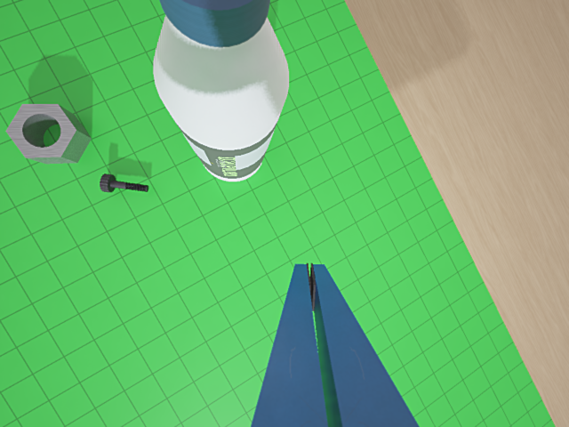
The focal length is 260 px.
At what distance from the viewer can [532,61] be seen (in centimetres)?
116.4

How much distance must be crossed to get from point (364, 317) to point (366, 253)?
5.9cm

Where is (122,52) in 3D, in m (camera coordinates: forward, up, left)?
(0.218, 0.132, 0.134)

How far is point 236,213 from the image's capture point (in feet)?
0.754

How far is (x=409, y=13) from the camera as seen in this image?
1.070 m

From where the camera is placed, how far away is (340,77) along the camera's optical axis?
249mm

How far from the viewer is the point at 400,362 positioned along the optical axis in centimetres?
25.1

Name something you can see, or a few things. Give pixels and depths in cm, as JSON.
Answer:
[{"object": "bottle", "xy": [222, 80], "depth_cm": 8.6}, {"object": "bolt", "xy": [113, 183], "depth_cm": 20.5}, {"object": "nut", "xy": [36, 128], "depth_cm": 19.8}]

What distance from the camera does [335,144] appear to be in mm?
247

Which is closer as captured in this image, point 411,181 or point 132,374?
point 132,374

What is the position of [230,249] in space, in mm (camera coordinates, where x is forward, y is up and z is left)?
(228, -31, 46)

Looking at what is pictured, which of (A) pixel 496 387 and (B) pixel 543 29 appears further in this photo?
(B) pixel 543 29

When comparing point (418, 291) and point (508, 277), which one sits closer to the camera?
point (418, 291)

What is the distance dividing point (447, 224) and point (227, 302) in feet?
0.738

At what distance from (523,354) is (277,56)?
61.89 inches

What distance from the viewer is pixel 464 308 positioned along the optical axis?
0.264 m

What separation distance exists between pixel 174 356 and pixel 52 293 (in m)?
0.106

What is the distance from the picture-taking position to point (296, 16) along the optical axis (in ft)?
0.800
